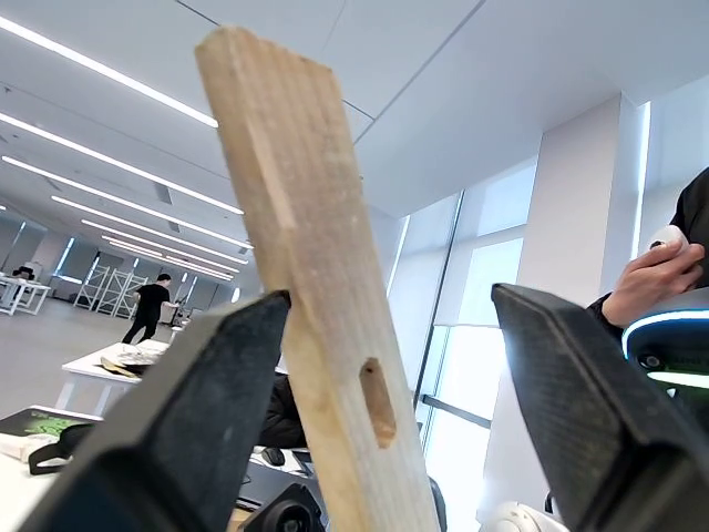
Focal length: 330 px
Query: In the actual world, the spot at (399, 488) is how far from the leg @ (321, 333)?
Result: approx. 6.7cm
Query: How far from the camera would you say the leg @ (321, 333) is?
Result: approx. 10.0cm
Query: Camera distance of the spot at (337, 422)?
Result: approx. 10.7cm
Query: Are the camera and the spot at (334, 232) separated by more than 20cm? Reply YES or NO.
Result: NO
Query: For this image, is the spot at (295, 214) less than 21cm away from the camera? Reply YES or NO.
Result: YES
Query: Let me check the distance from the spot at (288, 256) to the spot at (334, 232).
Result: approx. 2.0cm
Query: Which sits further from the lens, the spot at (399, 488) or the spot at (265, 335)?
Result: the spot at (399, 488)
